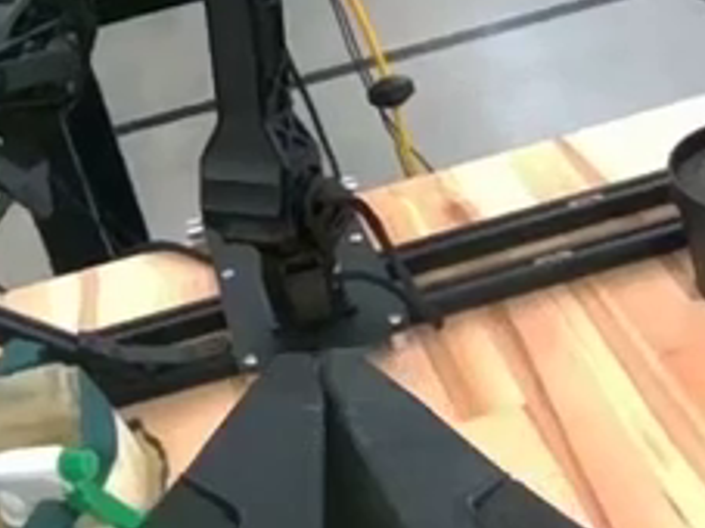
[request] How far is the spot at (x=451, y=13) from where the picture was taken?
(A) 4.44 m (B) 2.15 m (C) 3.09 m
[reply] C
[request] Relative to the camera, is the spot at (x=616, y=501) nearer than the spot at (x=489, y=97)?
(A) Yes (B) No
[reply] A
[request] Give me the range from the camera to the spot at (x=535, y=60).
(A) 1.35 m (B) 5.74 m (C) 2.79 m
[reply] C
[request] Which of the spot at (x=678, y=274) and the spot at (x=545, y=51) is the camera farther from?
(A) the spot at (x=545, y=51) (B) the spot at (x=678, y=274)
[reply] A
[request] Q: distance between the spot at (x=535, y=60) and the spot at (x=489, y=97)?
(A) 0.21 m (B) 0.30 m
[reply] A
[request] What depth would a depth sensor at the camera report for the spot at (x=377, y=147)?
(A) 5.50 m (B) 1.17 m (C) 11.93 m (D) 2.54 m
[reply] D
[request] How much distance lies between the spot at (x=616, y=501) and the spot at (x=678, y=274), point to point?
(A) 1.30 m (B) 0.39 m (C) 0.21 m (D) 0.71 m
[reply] C
